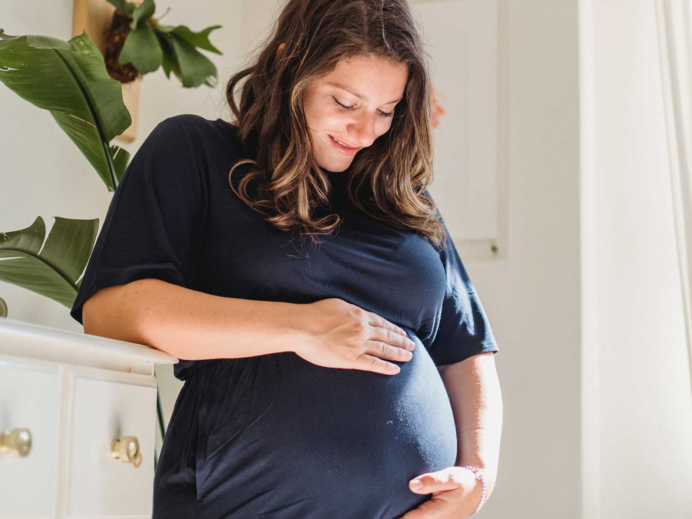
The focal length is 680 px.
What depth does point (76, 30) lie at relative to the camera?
164cm

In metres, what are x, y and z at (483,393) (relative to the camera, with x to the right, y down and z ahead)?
(0.23, 0.22, 1.12)

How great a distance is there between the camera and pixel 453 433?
1.04m

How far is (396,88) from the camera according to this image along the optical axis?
1.08 meters

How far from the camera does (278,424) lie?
0.86m

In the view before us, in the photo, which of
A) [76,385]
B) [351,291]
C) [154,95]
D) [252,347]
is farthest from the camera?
[154,95]

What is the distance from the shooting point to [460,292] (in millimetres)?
1176

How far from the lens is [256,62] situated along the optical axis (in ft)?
3.71

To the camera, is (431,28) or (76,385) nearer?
(76,385)

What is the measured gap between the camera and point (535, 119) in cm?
212

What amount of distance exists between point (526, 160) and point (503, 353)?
1.96 feet

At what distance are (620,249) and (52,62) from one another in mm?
1647

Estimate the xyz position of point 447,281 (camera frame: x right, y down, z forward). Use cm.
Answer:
(17, 4, 116)

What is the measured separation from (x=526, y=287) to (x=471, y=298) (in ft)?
3.10

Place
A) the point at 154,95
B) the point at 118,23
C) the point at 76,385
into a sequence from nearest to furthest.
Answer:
1. the point at 76,385
2. the point at 118,23
3. the point at 154,95

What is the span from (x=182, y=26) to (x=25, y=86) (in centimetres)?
58

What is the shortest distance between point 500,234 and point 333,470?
1418 millimetres

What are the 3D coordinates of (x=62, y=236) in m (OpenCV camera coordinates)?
(-0.54, -0.04, 1.29)

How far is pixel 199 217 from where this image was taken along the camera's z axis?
914 millimetres

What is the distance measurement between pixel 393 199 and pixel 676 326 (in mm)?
1298

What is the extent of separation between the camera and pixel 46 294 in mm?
1294

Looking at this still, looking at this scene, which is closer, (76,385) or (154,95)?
(76,385)

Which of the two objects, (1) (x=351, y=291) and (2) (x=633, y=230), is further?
(2) (x=633, y=230)
